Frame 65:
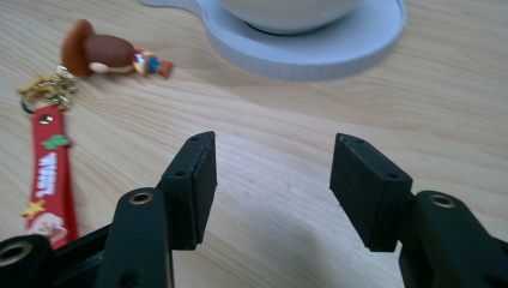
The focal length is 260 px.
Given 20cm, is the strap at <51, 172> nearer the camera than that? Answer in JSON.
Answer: {"result": true}
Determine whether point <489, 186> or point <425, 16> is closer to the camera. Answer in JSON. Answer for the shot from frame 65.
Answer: {"result": "point <489, 186>"}
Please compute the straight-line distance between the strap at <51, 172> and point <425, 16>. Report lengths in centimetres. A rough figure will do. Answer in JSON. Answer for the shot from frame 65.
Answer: {"result_cm": 31}
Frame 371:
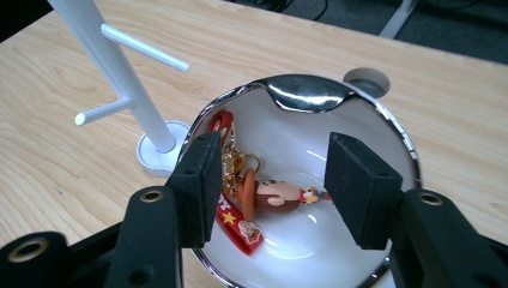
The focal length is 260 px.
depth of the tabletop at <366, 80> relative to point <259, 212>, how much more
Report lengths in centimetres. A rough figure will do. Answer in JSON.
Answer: {"result_cm": 11}
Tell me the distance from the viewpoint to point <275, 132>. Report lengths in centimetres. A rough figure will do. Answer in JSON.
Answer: {"result_cm": 20}
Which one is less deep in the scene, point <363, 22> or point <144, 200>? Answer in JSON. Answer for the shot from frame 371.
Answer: {"result": "point <144, 200>"}
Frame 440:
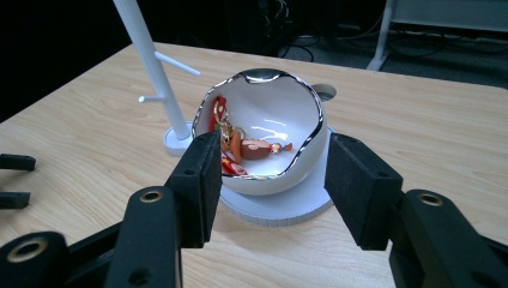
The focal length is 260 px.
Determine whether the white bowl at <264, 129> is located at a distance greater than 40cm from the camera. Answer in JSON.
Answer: {"result": false}
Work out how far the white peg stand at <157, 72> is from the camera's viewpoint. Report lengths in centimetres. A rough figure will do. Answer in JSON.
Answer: {"result_cm": 30}
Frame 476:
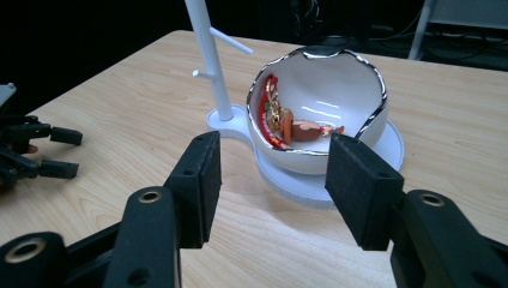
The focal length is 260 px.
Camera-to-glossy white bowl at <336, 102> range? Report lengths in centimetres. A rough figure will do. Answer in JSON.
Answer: {"result_cm": 30}
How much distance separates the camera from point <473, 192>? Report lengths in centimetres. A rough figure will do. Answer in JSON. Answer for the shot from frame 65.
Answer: {"result_cm": 14}
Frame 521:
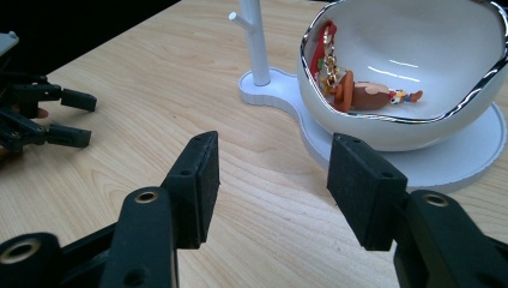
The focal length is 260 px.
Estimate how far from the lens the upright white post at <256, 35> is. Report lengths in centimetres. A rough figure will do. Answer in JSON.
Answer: {"result_cm": 26}
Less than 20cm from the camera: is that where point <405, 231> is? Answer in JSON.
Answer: {"result": true}
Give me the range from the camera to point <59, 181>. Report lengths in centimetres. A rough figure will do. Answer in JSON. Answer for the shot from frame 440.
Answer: {"result_cm": 37}
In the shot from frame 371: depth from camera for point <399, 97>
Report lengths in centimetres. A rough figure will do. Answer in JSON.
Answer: {"result_cm": 27}
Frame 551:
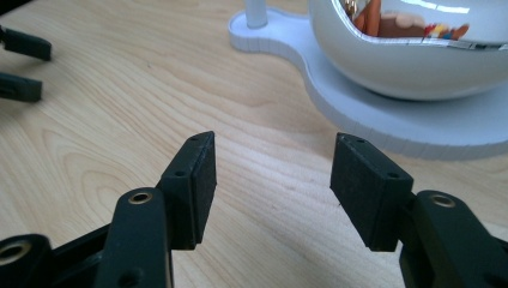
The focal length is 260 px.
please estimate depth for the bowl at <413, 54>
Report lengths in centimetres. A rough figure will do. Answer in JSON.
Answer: {"result_cm": 12}
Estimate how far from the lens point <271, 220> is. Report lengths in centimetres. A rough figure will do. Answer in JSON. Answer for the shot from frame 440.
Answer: {"result_cm": 26}
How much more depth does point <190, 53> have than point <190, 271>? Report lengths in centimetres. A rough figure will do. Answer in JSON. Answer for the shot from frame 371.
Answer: {"result_cm": 15}
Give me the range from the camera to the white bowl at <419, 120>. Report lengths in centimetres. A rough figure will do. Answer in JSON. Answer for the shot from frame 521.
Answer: {"result_cm": 16}
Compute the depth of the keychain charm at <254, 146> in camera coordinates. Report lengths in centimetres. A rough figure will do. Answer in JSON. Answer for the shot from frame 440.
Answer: {"result_cm": 29}
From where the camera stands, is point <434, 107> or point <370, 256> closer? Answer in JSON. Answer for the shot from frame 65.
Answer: {"result": "point <370, 256>"}
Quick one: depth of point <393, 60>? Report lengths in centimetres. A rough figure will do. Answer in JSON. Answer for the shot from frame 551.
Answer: {"result_cm": 12}
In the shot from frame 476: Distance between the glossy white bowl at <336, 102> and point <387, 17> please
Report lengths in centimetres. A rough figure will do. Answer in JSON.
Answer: {"result_cm": 193}
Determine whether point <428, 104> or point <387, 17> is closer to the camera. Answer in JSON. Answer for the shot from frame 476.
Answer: {"result": "point <428, 104>"}
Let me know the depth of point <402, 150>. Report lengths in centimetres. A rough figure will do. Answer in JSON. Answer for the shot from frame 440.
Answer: {"result_cm": 31}
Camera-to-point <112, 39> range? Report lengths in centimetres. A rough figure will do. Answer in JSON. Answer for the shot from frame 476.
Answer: {"result_cm": 94}
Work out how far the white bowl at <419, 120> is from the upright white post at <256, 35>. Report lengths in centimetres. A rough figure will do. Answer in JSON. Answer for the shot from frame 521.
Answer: {"result_cm": 18}
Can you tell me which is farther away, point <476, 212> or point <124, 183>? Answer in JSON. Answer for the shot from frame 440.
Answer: {"result": "point <124, 183>"}
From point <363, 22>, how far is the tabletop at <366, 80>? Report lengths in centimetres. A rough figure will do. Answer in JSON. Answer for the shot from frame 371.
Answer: {"result_cm": 127}
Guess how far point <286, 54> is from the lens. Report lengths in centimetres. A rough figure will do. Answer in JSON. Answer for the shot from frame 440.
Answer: {"result_cm": 179}
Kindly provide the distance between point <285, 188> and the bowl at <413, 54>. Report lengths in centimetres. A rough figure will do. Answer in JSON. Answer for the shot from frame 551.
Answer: {"result_cm": 10}
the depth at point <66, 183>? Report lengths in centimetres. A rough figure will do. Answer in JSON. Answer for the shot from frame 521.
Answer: {"result_cm": 28}
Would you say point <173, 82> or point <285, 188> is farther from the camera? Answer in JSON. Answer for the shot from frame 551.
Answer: {"result": "point <173, 82>"}
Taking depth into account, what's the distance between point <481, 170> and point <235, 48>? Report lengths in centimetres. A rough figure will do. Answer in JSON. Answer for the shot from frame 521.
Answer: {"result_cm": 34}
